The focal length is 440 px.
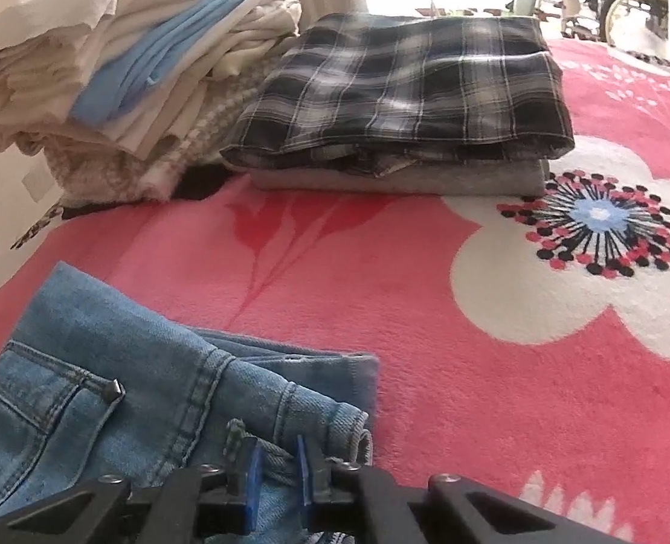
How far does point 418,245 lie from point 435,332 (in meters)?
0.069

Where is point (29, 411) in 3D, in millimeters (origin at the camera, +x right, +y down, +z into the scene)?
(-138, 59, 164)

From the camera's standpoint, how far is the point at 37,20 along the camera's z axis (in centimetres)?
23.3

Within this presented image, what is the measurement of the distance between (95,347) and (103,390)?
2.3cm

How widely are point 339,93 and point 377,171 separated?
0.083 meters

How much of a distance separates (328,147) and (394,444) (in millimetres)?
198

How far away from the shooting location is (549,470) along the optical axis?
6.07 inches

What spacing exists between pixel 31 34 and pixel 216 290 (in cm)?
23.2

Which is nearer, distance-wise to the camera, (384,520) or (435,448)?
(384,520)

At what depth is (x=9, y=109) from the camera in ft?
0.924

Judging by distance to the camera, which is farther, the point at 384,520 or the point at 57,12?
the point at 57,12

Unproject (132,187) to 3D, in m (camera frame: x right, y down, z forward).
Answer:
(-0.178, -0.081, 0.372)

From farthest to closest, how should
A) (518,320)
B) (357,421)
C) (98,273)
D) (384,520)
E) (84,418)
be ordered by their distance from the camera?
(98,273) → (518,320) → (84,418) → (357,421) → (384,520)

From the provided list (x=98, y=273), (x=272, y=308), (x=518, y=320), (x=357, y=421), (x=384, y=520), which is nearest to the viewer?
(x=384, y=520)

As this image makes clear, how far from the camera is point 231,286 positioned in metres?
0.274

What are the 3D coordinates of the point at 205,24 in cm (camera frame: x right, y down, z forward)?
(-10.5, -22.3, 34.5)

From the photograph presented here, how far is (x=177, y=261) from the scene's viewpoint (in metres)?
0.305

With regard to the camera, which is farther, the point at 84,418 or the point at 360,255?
the point at 360,255

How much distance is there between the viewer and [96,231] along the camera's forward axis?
1.227 feet

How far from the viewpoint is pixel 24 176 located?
102.3 centimetres

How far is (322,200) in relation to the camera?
0.328 m

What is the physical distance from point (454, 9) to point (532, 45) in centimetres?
267.2

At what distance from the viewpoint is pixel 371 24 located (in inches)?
16.26
